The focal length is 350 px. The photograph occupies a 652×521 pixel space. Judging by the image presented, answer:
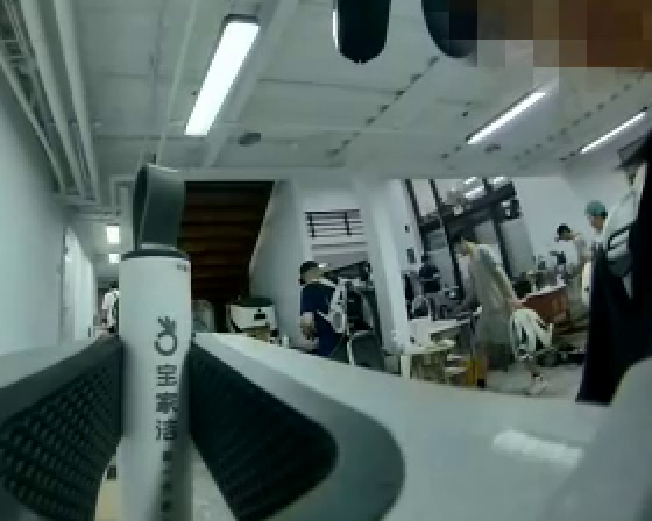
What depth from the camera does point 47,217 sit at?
2726 mm

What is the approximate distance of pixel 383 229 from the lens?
4495 mm

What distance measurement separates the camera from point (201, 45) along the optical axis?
1.949 meters

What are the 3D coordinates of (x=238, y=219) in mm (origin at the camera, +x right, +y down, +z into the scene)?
(-1046, -485, 4334)

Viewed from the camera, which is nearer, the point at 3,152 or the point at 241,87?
the point at 3,152

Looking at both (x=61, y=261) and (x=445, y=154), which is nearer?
(x=61, y=261)

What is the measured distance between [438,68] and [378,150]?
155.0 cm

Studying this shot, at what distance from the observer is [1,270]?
1.575m

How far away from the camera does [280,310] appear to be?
4544 millimetres

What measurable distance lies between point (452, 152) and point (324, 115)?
2544 mm

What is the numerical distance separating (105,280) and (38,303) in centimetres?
157.1

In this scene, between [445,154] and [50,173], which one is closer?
[50,173]

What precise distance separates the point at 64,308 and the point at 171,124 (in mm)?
2649

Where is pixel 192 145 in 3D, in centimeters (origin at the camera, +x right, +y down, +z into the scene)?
(-129.6, -115.2, 327.5)

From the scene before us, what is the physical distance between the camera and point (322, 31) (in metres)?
2.197

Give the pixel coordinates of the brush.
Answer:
(154, 340)

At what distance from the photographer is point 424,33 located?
2533 mm

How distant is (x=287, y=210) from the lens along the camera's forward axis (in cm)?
432.9
